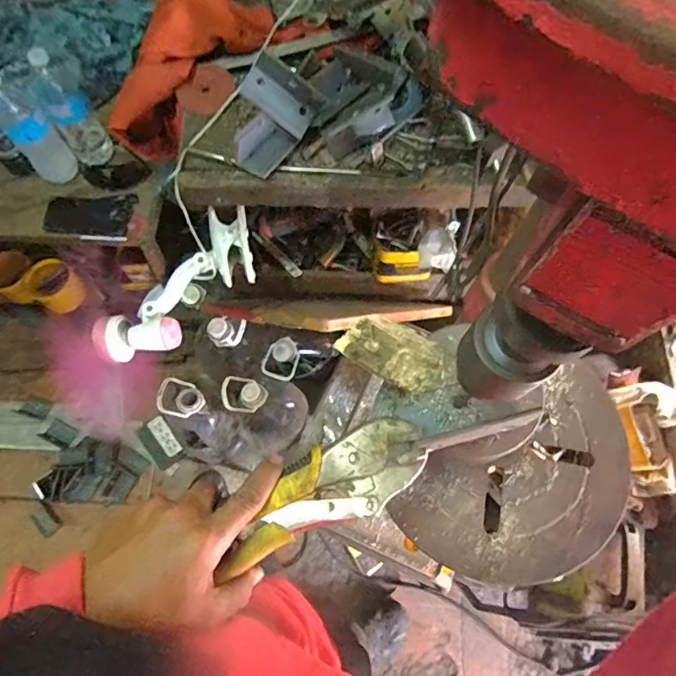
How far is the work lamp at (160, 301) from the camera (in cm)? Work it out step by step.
Edge pixels: (244, 208), (98, 354)
True size ≈ 34.1 cm
Size in the image = √((244 − 98)² + (354 − 208)²) = 206 px
Focal length ≈ 500 px
Depth = focal length × true size / size in the image = 500 × 34.1 / 206 = 82.8 cm
